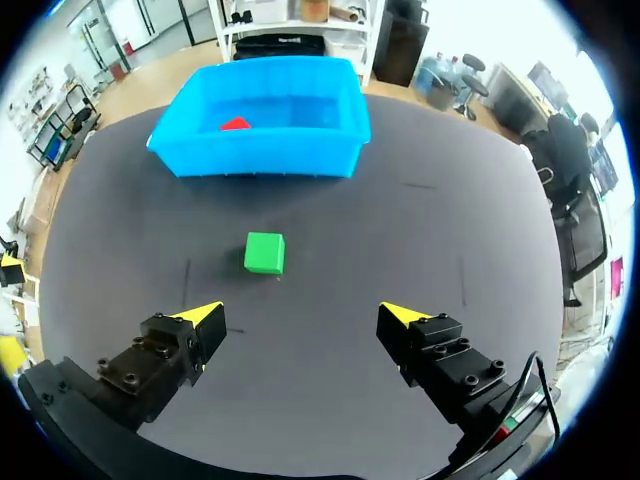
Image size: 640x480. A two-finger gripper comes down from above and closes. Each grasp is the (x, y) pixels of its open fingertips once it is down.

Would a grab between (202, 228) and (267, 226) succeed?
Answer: No

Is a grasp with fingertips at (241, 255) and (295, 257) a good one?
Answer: Yes

